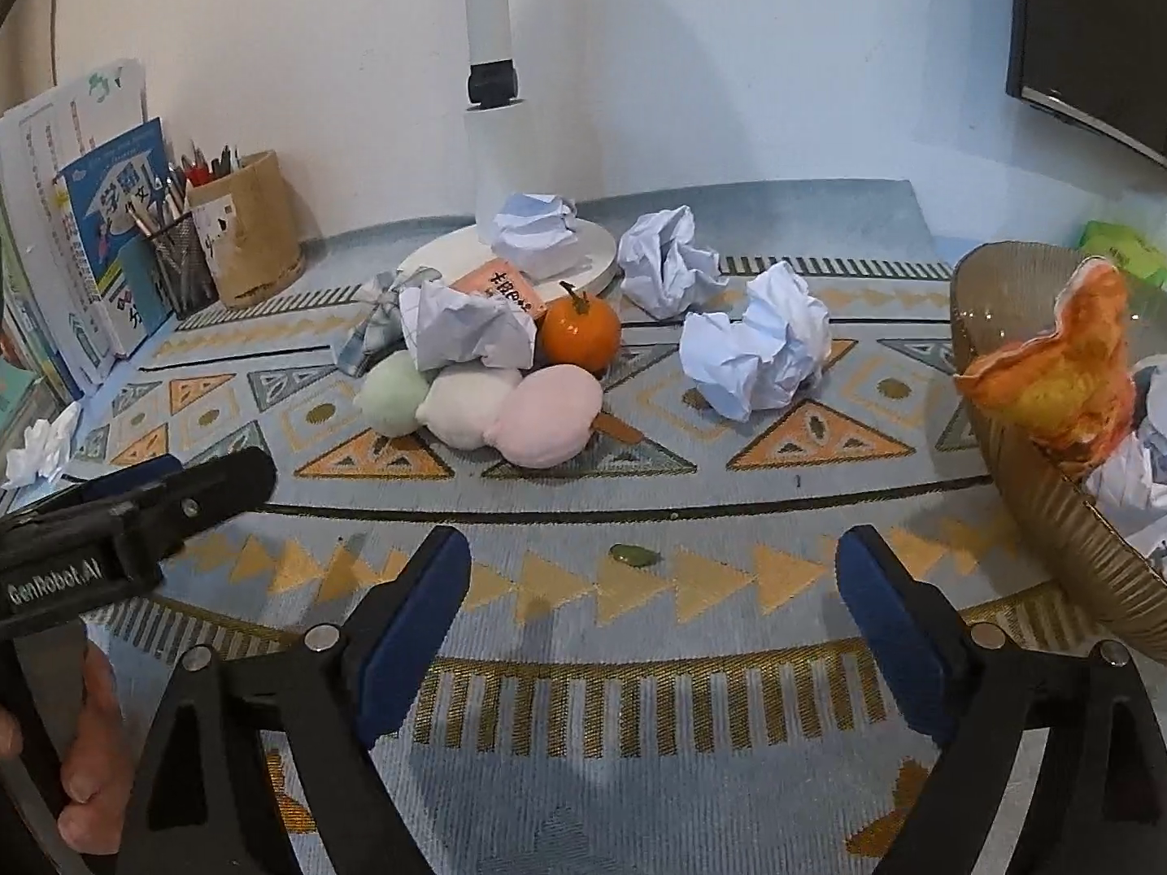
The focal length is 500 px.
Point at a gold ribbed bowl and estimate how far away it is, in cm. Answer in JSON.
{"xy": [1051, 534], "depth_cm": 11.0}
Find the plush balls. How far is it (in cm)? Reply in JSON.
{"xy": [482, 408], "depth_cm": 18.9}
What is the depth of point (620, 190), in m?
0.390
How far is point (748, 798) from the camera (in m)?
0.102
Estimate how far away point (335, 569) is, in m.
0.156
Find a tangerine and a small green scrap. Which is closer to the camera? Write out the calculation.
Tangerine: at (580, 331), depth ≈ 22.8 cm
Small green scrap: at (633, 555), depth ≈ 16.7 cm
Comparison: 16.7 < 22.8
Closer to the camera: small green scrap
